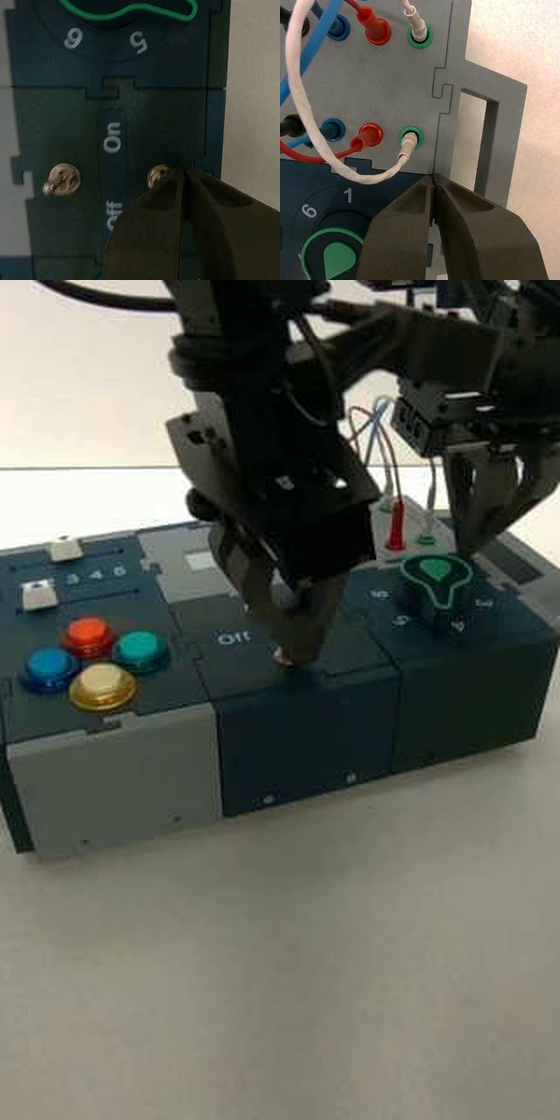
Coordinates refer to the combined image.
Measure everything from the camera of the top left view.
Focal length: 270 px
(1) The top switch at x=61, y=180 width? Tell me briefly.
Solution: Close to 0.7 inches.
